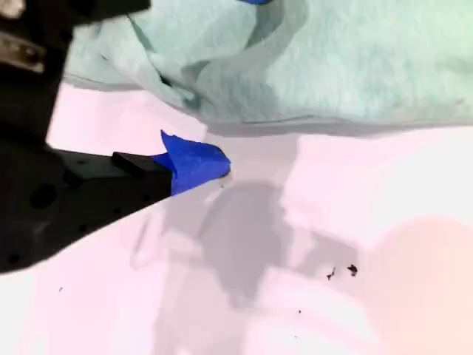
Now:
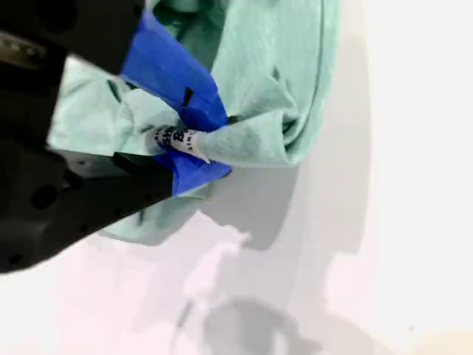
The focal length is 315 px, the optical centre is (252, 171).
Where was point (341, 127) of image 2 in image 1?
out of view
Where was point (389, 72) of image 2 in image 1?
out of view
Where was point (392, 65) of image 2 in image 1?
out of view
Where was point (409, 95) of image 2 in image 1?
out of view
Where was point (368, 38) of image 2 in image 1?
out of view
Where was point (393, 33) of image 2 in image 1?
out of view
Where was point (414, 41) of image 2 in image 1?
out of view
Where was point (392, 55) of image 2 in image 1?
out of view
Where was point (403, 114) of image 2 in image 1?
out of view
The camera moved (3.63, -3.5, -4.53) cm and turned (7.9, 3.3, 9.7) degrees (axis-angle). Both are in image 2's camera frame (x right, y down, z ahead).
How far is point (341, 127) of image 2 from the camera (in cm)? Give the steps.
Same point in image 1: out of view, so can't triangulate
Depth ≈ 16.8 cm
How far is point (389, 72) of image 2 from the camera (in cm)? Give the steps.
Same point in image 1: out of view, so can't triangulate
Depth ≈ 16.3 cm
